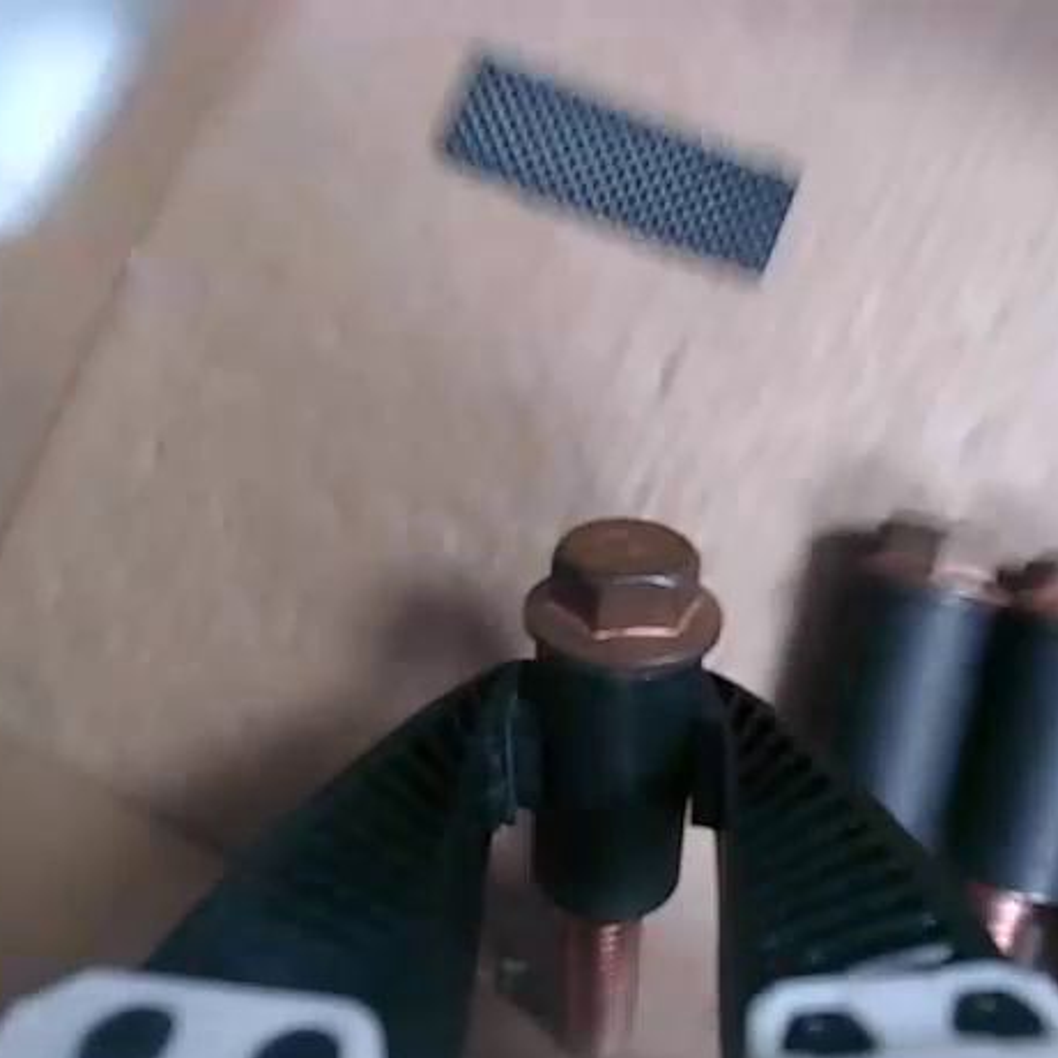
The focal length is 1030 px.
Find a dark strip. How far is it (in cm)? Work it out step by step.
Position in the image: (615, 159)
Endpoints: (450, 102), (781, 234)
Span in pixels = sqrt((781 - 450)^2 + (234 - 102)^2) = 356 px
Real span ≈ 5.0 cm
Distance from the camera = focal length * real span / span in pixels = 1030 * 5.0 / 356 = 14.5 cm
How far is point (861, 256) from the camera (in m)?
0.148
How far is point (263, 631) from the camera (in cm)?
14.2
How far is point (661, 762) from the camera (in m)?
0.122
